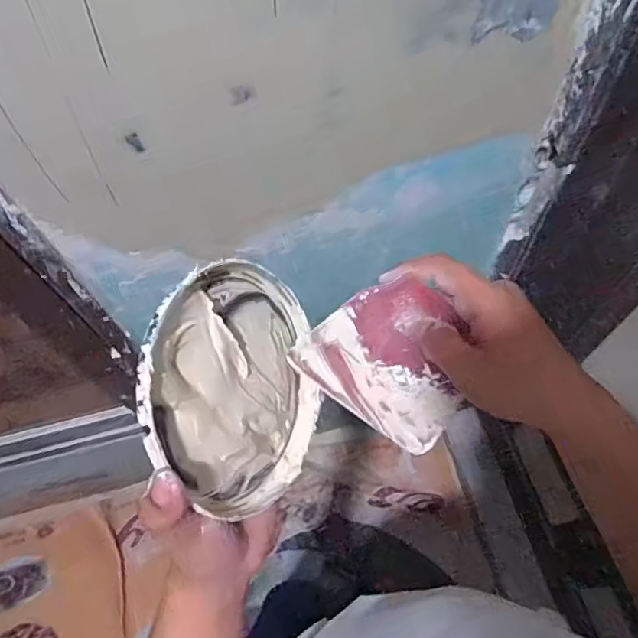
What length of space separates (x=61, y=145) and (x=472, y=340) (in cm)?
40.3

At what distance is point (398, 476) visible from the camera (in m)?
1.437

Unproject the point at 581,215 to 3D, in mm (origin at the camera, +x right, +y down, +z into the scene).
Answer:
(337, -133, 693)

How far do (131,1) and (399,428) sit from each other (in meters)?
0.373

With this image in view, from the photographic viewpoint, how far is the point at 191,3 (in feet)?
1.352

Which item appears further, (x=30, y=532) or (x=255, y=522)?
(x=30, y=532)

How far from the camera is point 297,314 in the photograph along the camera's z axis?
38.4 cm

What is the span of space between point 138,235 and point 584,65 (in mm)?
502

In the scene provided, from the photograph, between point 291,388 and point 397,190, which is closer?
point 291,388

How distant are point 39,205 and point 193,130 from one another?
0.590ft

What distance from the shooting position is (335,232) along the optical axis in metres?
0.693

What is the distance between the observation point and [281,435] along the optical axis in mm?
370

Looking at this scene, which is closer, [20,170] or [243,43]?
[243,43]

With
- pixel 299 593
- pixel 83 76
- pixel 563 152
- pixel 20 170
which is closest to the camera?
pixel 83 76

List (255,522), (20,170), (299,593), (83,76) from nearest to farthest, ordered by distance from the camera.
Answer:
1. (255,522)
2. (83,76)
3. (20,170)
4. (299,593)

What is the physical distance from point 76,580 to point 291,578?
559 mm

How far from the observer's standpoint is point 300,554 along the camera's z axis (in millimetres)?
1364

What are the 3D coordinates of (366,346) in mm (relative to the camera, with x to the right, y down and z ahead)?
(33, 19, 374)

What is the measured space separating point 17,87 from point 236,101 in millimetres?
178

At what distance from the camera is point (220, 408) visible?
320mm

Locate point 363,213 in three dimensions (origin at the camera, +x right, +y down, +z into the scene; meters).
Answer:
(0.056, -0.132, 0.670)

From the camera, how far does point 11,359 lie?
1.286 m

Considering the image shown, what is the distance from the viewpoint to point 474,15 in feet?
1.544
